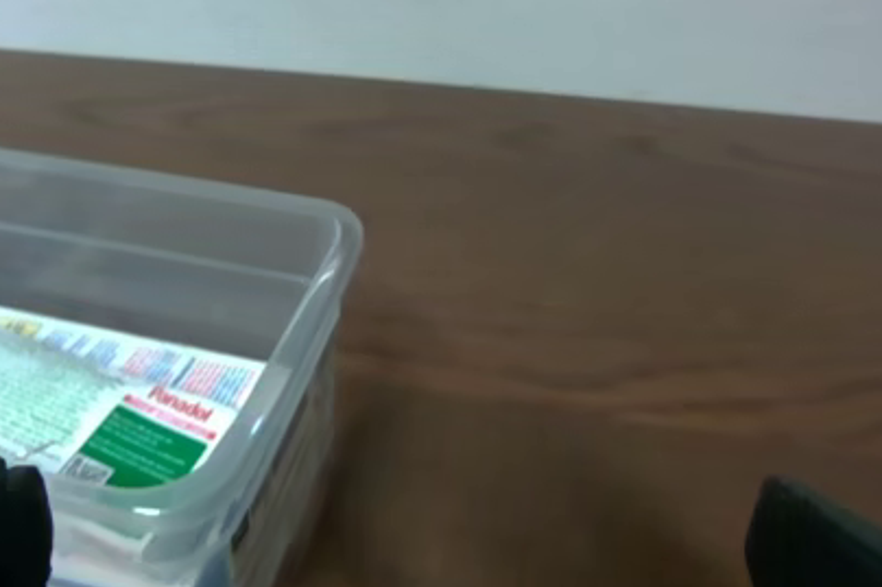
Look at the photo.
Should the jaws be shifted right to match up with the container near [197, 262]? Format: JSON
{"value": false}
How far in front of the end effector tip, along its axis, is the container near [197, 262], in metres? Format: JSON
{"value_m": 0.173}
